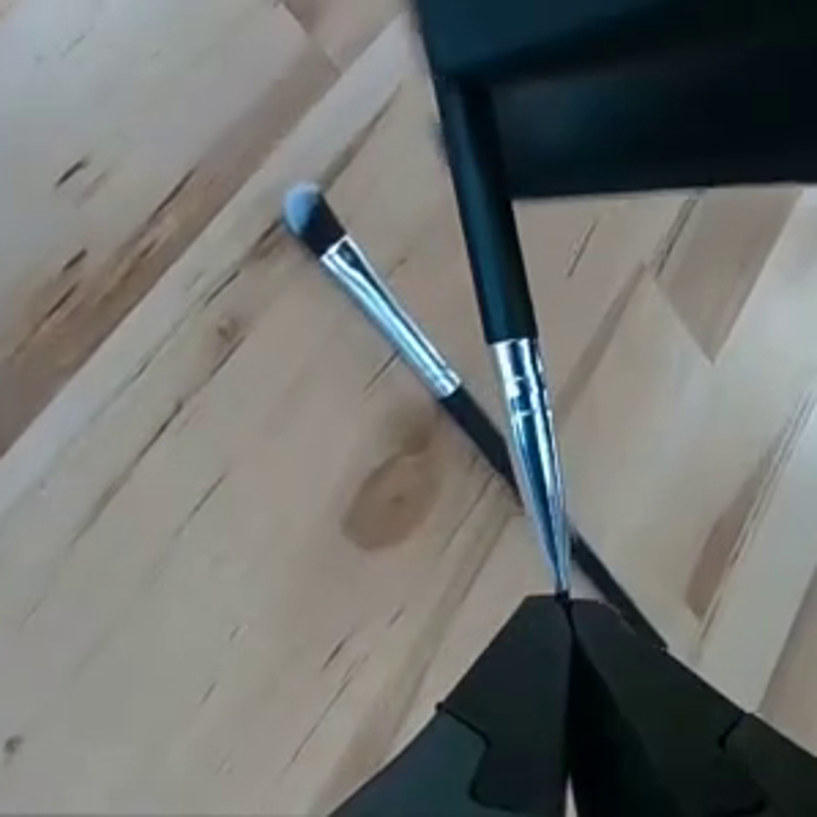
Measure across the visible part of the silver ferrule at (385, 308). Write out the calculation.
Physical span: about 4.0 cm
Edges: (333, 247), (453, 389)
Span in pixels = sqrt((453 - 333)^2 + (389 - 247)^2) = 186 px
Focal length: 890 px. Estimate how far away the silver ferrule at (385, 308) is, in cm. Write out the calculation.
Depth = focal length * physical span / span in pixels = 890 * 4.0 / 186 = 19.1 cm
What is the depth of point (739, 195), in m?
0.273
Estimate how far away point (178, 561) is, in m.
0.163
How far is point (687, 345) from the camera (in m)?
0.259
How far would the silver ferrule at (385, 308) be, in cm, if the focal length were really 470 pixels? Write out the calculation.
Depth = focal length * physical span / span in pixels = 470 * 4.0 / 186 = 10.1 cm
